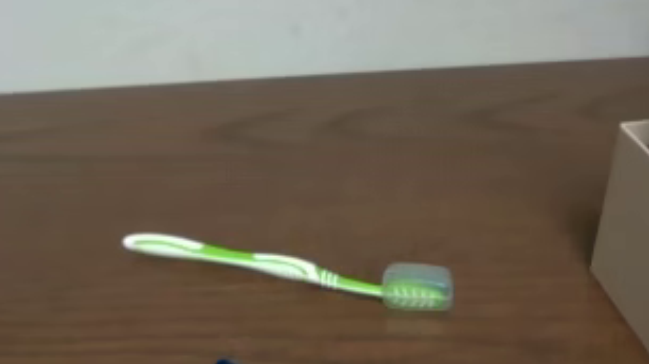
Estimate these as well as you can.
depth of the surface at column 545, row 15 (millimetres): 606
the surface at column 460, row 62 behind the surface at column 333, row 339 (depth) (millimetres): 284
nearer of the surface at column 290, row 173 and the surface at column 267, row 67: surface at column 290, row 173
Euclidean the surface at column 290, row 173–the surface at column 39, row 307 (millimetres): 181
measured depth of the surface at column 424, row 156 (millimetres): 491
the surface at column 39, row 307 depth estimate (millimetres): 370
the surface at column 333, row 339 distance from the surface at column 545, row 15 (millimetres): 398
